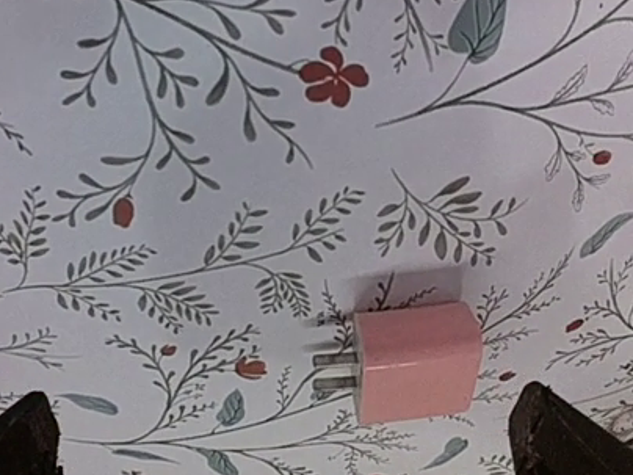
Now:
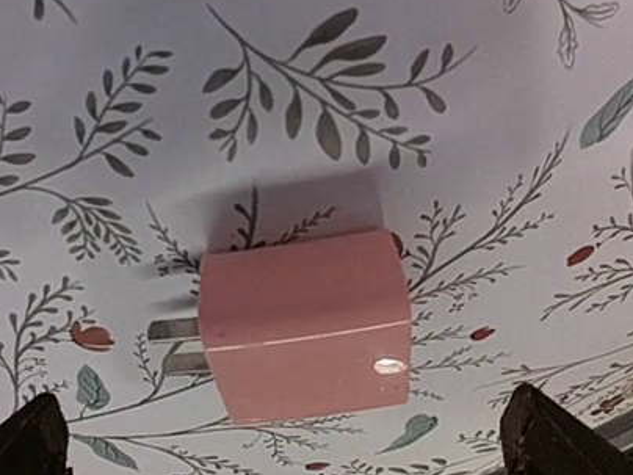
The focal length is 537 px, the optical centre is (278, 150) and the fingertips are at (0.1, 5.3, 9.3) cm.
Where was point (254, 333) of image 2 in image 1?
[395, 358]
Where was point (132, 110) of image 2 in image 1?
[333, 223]
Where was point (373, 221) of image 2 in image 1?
[455, 297]
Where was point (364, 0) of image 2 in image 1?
[474, 172]
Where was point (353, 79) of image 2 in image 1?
[460, 214]
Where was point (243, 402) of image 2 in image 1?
[376, 405]
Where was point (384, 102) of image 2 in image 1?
[474, 228]
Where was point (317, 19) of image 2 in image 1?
[448, 181]
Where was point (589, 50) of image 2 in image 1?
[590, 201]
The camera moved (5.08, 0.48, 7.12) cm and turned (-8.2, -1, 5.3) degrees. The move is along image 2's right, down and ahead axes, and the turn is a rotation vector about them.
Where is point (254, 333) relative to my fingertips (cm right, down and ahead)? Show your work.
In image 1: (395, 358)
Lens distortion: too large to triangulate
Depth ≈ 10.0 cm
Right of the camera = (x - centre x) · depth / focal length = (254 - 278) · 10.0 / 537 = -0.4 cm
Down from the camera = (y - centre y) · depth / focal length = (333 - 150) · 10.0 / 537 = 3.4 cm
From the fingertips = (right, down, depth) - fingertips = (-0.4, 3.4, 10.0) - (0.1, 5.3, 9.3) = (-0.5, -1.9, 0.7) cm
Between the fingers? maybe
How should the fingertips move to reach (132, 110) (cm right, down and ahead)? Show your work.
In image 1: (333, 223)
Lens distortion: small
With the camera's turn undone = (333, 223) rotated by (8.2, 1, -5.3) degrees = (345, 140)
Disparity in x = 345 - 132 = 213 px
Pixels from centre = 345 - 278 = 67 px
Depth = (focal length · move right - pixels from centre · move ahead) / disparity = (537 · 5.08 - 67 · 7.12) / 213 = (2727.96 - 477.04) / 213 = 2250.92 / 213 = 10.6 cm
Right of the camera = (x - centre x) · depth / focal length = (132 - 278) · 10.6 / 537 = -2.9 cm
Down from the camera = (y - centre y) · depth / focal length = (110 - 150) · 10.6 / 537 = -0.8 cm
From the fingertips = (right, down, depth) - fingertips = (-2.9, -0.8, 10.6) - (0.1, 5.3, 9.3) = (-3.0, -6.1, 1.3) cm
Between the fingers? no
